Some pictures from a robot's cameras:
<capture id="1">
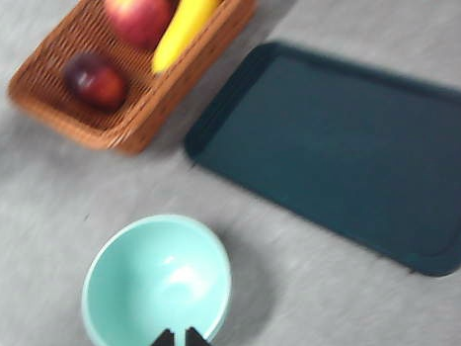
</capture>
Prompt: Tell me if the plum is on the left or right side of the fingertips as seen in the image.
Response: left

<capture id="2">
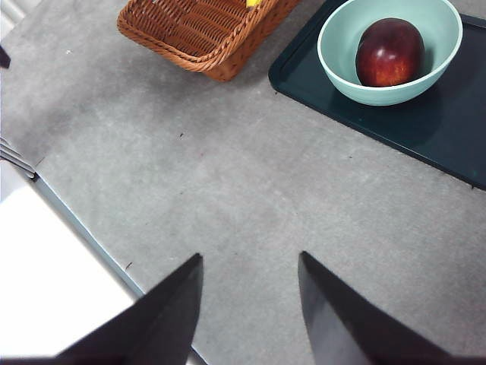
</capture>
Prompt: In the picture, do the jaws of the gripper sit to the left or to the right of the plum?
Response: left

